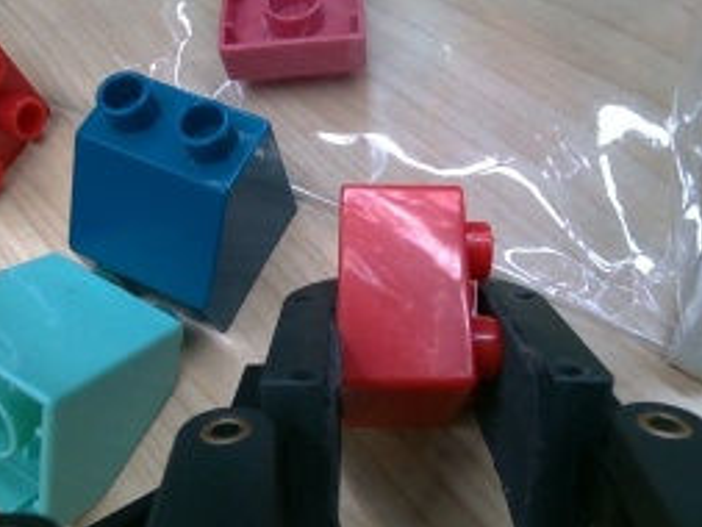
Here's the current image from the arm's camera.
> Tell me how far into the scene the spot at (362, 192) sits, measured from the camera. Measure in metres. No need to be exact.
Roughly 0.09 m from the viewpoint.
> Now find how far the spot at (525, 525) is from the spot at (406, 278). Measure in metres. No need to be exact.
Straight line: 0.03 m.
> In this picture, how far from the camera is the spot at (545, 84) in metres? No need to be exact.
That's 0.14 m.
